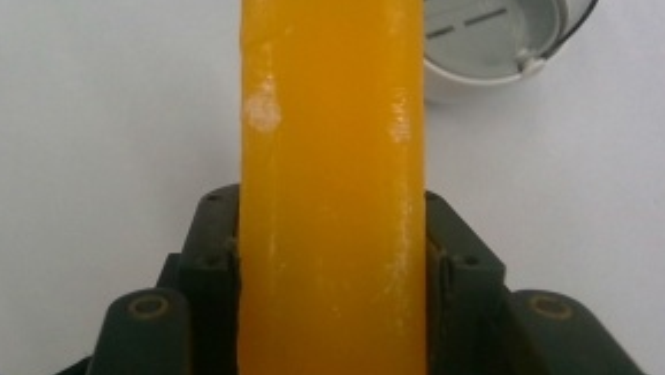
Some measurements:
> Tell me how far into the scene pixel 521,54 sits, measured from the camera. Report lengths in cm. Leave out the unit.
19.7
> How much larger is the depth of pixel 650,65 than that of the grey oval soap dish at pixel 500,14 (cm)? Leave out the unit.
3.8
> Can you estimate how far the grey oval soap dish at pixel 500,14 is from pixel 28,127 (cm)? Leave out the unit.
20.7
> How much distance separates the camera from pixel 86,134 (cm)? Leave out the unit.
21.1
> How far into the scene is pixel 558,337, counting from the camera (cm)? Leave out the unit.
6.7
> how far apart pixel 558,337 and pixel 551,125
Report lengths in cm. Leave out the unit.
19.0
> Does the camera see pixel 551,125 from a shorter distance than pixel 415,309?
no
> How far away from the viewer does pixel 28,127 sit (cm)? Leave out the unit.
20.8
